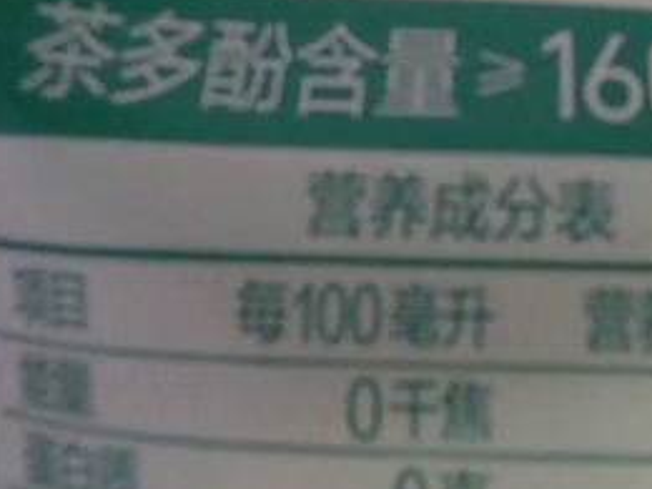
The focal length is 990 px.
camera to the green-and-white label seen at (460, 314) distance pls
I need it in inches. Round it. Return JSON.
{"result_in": 2}
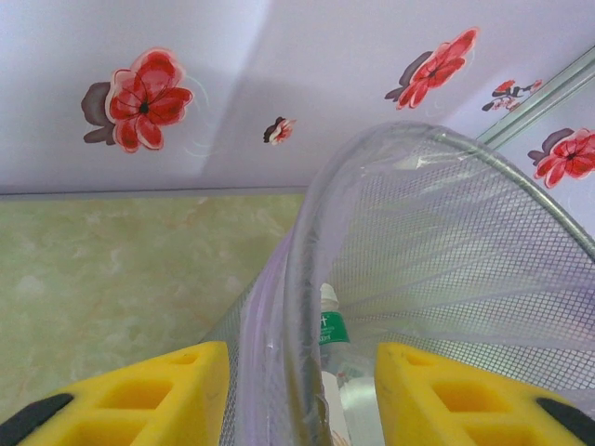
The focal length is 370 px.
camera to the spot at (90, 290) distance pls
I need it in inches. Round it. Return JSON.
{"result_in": 13}
